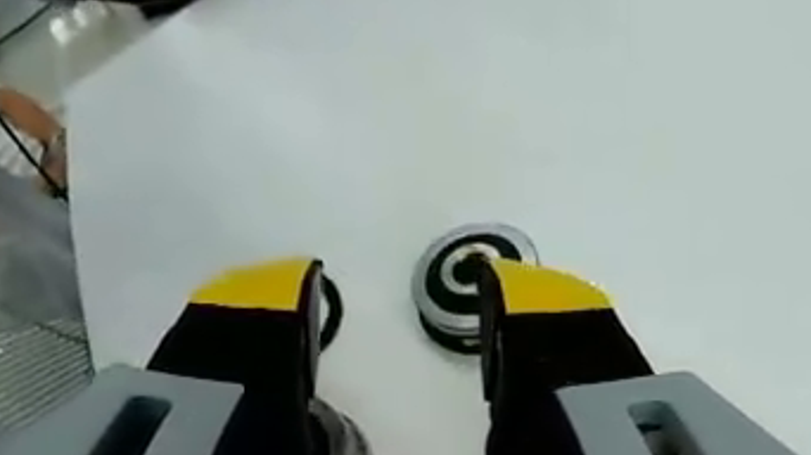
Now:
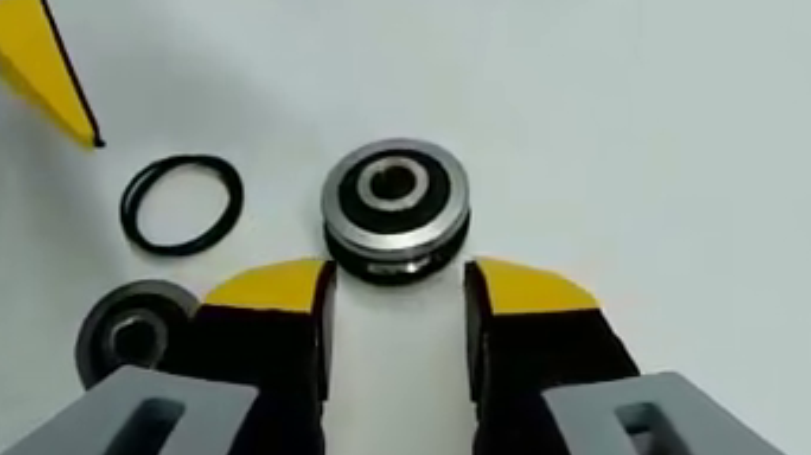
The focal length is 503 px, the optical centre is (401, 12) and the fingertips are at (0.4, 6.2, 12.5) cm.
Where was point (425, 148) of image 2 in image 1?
[495, 229]
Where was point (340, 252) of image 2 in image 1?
[436, 333]
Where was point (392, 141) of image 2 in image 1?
[465, 228]
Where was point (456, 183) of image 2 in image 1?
[525, 254]
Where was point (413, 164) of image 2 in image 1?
[485, 247]
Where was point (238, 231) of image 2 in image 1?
[342, 331]
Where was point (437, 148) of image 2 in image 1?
[505, 226]
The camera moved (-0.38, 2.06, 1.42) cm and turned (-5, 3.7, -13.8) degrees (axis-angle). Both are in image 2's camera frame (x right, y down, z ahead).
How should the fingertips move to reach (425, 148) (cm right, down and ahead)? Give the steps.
In image 1: (495, 229)
Lens distortion: too large to triangulate
Depth ~ 14.8 cm
Right of the camera = (x - centre x) * depth / focal length = (425 - 401) * 14.8 / 503 = 0.7 cm
Down from the camera = (y - centre y) * depth / focal length = (148 - 12) * 14.8 / 503 = 4.0 cm
Offset = (right, down, depth) - fingertips = (0.7, 4.0, 14.8) - (0.4, 6.2, 12.5) = (0.3, -2.2, 2.3) cm
Between the fingers? no
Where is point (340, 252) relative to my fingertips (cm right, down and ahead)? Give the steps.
In image 1: (436, 333)
Lens distortion: too large to triangulate
Depth ~ 13.1 cm
Right of the camera ~ -1.7 cm
Down from the camera ~ 6.8 cm
Offset = (right, down, depth) - fingertips = (-1.7, 6.8, 13.1) - (0.4, 6.2, 12.5) = (-2.1, 0.6, 0.6) cm
Between the fingers? maybe
